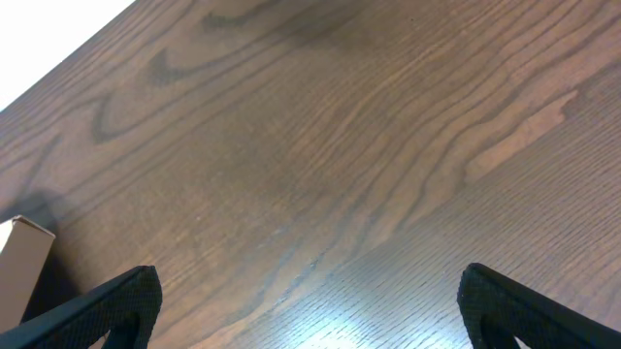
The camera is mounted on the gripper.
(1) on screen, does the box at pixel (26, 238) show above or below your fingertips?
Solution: In the frame, the box at pixel (26, 238) is above the fingertips.
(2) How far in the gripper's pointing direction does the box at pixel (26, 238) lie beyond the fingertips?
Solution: That'd be 17.5 cm.
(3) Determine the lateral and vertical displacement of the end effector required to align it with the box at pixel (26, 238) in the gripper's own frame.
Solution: Move the gripper 27.4 cm to the left and 11.3 cm down.
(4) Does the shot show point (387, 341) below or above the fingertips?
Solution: In the shot, point (387, 341) is below the fingertips.
